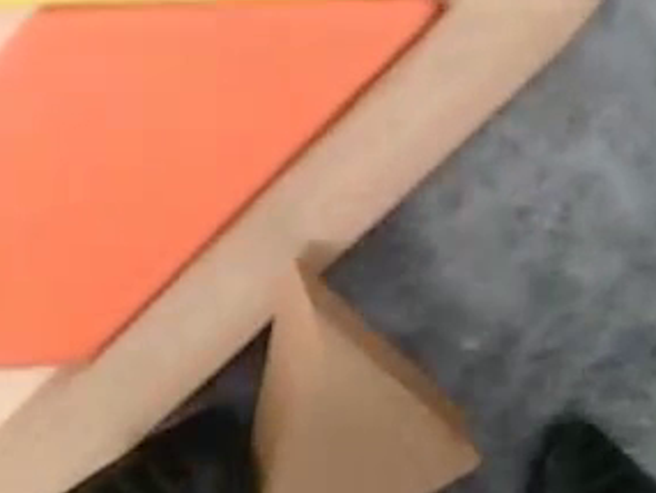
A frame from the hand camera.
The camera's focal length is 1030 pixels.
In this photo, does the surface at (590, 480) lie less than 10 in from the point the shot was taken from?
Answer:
yes
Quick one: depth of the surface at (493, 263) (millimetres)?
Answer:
112 mm
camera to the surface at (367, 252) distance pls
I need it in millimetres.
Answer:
111 mm
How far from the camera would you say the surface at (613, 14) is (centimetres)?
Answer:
10.2 cm
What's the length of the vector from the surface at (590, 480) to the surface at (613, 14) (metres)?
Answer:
0.048 m
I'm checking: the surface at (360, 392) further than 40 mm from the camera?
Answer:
yes
